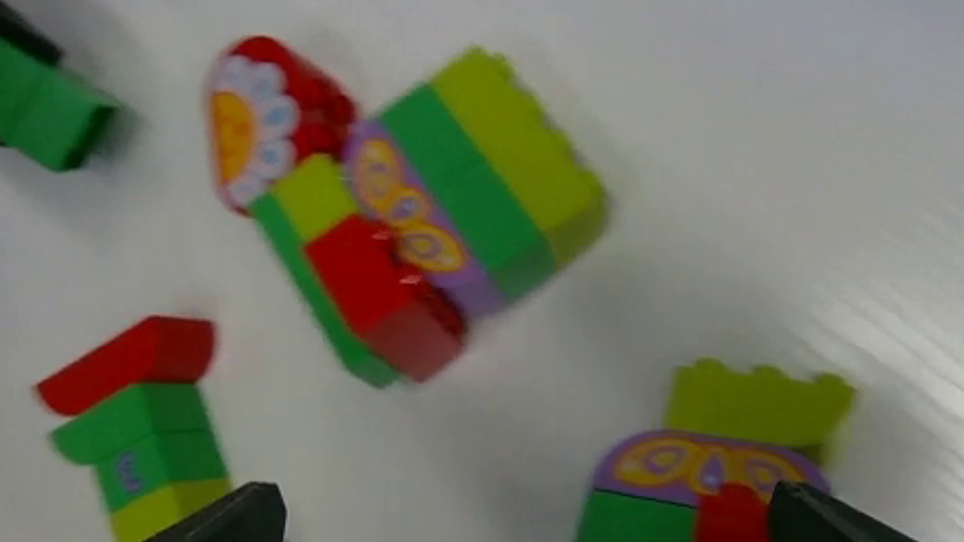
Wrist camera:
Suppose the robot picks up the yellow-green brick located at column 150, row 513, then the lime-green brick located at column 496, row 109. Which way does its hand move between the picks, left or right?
right
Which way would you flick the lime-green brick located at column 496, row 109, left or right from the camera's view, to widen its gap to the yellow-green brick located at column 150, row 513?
right
